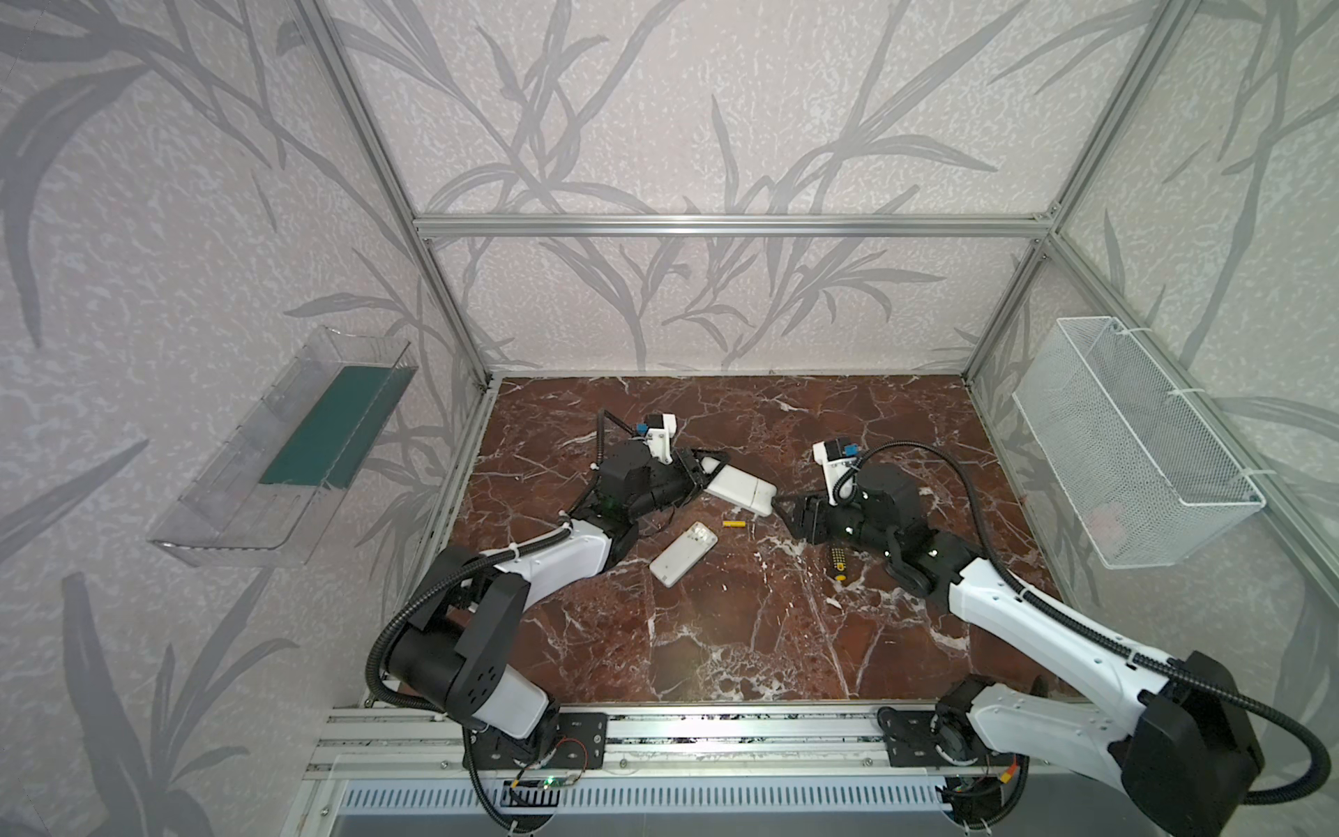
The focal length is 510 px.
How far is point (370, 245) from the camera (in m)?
0.88
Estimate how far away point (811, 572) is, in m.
0.93
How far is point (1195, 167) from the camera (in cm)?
71.9
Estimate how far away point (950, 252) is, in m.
1.05
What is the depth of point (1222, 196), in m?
0.68
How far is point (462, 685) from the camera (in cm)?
43.6
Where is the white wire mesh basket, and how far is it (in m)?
(1141, 473), 0.653 m
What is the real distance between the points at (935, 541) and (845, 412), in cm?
59.6
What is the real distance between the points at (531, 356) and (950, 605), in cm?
103.9
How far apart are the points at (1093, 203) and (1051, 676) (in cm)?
83.3
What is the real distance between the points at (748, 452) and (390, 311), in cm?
74.3
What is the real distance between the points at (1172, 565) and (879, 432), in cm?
53.1
